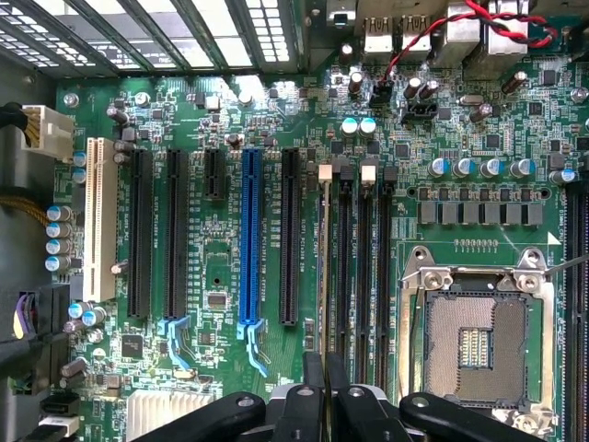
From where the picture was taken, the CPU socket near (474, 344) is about 0.184 meters away.
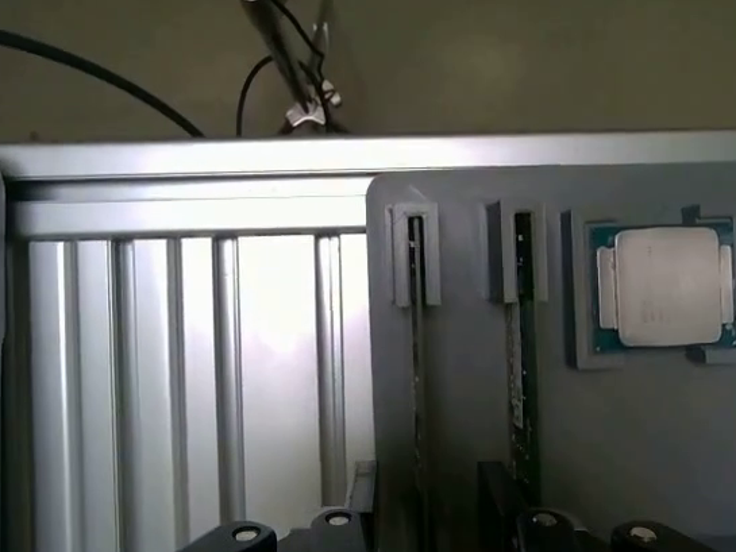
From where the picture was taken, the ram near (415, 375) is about 0.194 meters away.
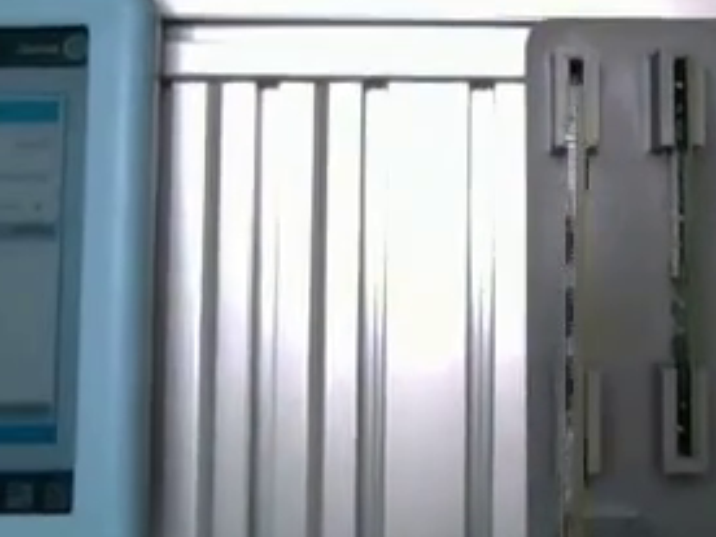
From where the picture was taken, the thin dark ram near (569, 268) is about 0.359 meters away.
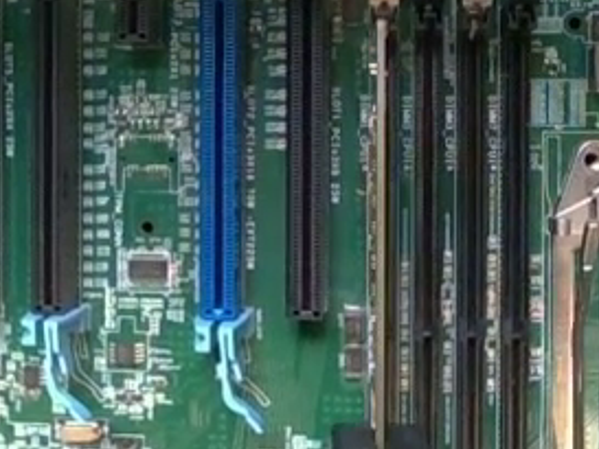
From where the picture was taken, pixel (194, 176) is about 0.212 meters away.
